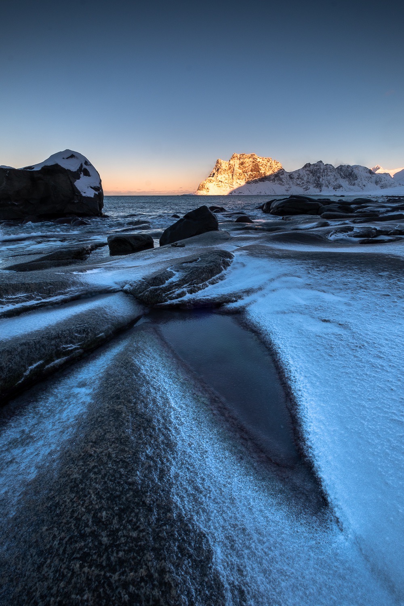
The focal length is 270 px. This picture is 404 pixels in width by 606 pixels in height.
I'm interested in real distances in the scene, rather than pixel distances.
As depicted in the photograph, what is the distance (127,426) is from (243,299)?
2.32 m

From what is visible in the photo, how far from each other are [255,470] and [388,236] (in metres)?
8.07

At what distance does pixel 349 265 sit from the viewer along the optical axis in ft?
12.5

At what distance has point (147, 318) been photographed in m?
3.32

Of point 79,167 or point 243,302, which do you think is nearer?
point 243,302

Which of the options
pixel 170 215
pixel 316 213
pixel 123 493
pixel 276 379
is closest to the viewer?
pixel 123 493

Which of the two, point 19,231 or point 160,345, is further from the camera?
point 19,231

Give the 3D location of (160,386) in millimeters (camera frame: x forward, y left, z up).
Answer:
(1972, 305, -620)

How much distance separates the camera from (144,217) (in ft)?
73.1

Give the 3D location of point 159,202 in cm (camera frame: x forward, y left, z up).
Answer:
(6419, 1022, 2439)

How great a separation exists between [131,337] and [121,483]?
1655 mm

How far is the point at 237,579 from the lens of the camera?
0.96 m

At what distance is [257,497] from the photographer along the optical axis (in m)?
1.24

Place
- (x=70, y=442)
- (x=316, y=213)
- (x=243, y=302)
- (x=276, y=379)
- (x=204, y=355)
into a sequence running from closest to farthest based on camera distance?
(x=70, y=442)
(x=276, y=379)
(x=204, y=355)
(x=243, y=302)
(x=316, y=213)

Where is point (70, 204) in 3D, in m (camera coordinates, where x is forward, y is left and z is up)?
(20.42, 10.12, 7.61)

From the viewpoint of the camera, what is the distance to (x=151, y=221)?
18.9m

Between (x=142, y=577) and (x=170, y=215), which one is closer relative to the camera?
(x=142, y=577)

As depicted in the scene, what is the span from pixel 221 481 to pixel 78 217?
21.3 metres

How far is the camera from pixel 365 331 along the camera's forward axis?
2.22 m

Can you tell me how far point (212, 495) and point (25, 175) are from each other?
23366 millimetres

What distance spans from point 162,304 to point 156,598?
9.59 feet

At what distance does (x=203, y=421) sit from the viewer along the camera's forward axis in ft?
5.55

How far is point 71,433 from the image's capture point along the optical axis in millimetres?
1559
